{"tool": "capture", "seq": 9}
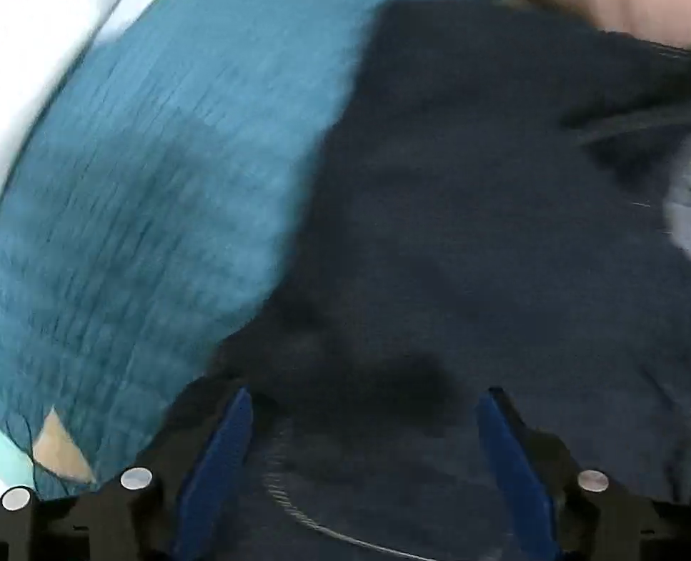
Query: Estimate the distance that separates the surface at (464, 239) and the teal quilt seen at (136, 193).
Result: Approx. 13.8 cm
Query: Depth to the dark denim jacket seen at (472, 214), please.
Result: Approx. 17.4 cm
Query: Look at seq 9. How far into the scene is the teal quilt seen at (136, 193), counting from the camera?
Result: Approx. 16.6 cm
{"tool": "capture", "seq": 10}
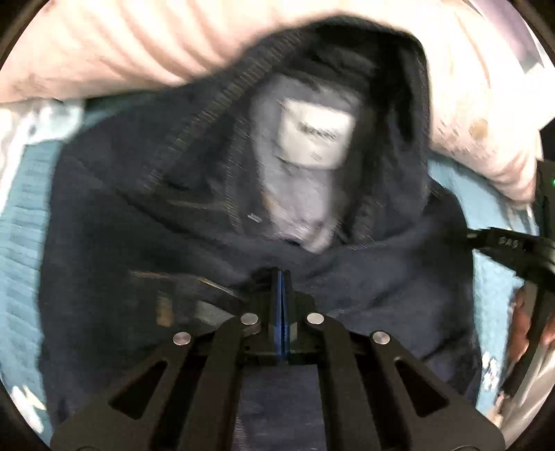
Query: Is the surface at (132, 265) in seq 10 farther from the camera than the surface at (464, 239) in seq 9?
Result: No
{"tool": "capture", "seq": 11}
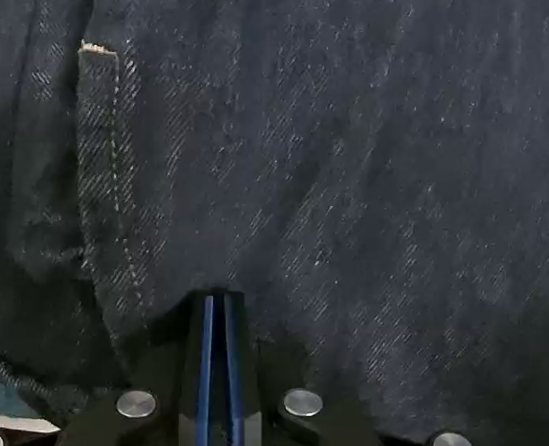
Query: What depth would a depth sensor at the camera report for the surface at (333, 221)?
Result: Approx. 13.9 cm
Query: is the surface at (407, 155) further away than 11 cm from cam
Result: Yes
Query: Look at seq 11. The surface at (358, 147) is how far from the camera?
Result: Approx. 14.0 cm
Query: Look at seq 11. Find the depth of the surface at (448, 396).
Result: Approx. 14.9 cm
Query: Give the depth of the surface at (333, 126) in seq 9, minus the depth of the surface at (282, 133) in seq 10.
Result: 4.5 cm
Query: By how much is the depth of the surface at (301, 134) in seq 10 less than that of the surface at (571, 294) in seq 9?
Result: 3.4 cm
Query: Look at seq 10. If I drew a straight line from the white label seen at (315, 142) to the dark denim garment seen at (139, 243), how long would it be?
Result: Approx. 14.9 cm
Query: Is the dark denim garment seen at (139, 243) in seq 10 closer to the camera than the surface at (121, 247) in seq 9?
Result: Yes
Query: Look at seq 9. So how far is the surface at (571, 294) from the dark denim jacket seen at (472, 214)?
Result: Approx. 5.7 cm
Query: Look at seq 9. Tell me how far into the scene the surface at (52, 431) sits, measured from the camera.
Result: Approx. 14.3 cm
